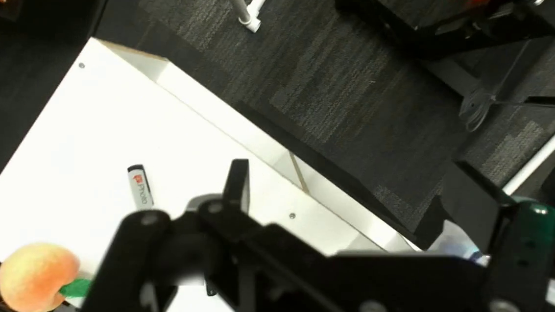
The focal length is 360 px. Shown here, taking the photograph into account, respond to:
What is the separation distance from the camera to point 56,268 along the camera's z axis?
392mm

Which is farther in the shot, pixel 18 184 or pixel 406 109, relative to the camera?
pixel 406 109

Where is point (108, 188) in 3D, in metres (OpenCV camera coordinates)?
(-0.201, 0.039, 0.427)

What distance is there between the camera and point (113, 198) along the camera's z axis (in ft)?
1.409

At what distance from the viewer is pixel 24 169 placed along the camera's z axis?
41.9 centimetres

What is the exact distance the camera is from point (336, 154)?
1.243 m

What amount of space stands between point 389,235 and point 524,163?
0.829m

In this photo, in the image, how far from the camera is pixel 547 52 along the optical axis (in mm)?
1202

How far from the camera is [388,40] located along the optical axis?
3.846ft

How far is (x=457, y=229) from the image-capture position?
32.8cm

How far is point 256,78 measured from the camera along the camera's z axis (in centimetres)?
118.4

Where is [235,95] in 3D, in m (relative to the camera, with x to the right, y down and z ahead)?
(-0.140, -0.201, 1.192)

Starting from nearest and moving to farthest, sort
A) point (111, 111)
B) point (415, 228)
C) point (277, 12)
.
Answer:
point (111, 111)
point (277, 12)
point (415, 228)

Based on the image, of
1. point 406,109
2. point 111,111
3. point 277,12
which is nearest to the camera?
point 111,111

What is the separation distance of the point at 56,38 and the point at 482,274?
1279 millimetres

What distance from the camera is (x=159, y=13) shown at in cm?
113.5

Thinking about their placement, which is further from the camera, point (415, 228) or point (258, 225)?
point (415, 228)

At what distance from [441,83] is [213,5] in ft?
2.590

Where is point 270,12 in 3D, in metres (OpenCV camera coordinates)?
(-0.022, -0.456, 1.146)

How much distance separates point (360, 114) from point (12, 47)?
3.756ft

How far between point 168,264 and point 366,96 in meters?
1.174

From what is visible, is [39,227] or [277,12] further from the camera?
[277,12]

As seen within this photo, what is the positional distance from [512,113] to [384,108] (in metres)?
0.451
